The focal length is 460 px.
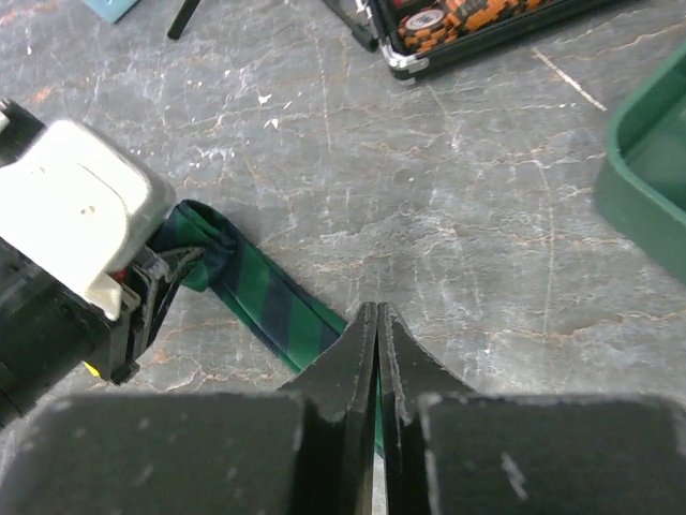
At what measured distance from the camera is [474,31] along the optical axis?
1.010 ft

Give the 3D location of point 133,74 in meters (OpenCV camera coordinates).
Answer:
(-0.185, -0.163, 0.428)

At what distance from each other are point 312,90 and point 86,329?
240mm

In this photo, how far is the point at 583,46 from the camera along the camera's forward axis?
0.310 metres

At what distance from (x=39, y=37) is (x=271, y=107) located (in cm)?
27.4

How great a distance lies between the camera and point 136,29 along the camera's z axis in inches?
17.31

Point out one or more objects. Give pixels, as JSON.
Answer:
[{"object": "tie", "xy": [263, 294]}]

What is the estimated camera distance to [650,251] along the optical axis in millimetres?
260

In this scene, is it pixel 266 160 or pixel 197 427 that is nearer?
pixel 197 427

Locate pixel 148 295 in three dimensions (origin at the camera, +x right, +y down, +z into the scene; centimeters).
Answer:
(-9.0, 1.8, 22.3)

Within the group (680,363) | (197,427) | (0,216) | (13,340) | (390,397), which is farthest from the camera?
(680,363)

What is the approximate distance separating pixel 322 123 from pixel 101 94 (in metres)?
0.218

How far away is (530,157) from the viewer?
1.002ft

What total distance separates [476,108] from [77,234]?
10.46 inches

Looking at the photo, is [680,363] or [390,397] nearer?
[390,397]

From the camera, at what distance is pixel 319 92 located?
366 millimetres

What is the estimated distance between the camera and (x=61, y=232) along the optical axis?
0.514 ft

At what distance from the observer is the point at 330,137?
0.354 m
